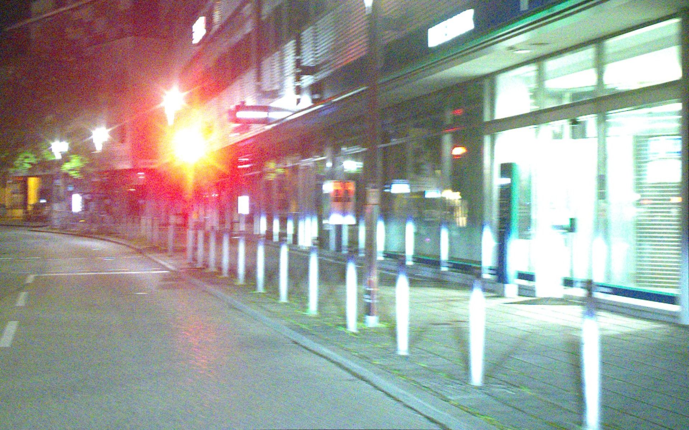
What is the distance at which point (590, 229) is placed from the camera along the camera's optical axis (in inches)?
663

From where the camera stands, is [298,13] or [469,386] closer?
[469,386]

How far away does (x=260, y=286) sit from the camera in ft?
67.0

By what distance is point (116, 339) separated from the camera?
44.5 feet

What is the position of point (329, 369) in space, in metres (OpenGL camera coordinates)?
(-0.11, -1.43, -11.06)

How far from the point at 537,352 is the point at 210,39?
34.7 meters

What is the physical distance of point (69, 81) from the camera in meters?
69.6

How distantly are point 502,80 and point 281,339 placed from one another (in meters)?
8.17

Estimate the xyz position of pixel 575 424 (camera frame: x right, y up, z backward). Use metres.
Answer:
(1.50, -1.36, -7.88)

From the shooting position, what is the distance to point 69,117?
251 feet

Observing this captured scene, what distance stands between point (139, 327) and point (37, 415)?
5.96 m

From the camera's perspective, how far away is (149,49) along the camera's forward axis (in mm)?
72135

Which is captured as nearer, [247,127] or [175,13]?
[247,127]

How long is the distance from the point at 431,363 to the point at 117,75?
66.6 m

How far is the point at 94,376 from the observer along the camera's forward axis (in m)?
10.8

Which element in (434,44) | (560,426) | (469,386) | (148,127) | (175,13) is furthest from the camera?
(148,127)

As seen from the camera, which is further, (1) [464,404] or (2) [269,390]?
(2) [269,390]

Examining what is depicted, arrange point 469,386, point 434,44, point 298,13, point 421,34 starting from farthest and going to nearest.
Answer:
point 298,13
point 421,34
point 434,44
point 469,386

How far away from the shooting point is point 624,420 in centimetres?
796

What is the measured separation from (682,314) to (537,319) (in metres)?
1.73

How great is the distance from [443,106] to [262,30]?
12224 millimetres

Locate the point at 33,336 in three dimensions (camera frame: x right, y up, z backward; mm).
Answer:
(-3544, -1433, -14100)

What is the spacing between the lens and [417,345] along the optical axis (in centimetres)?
1125
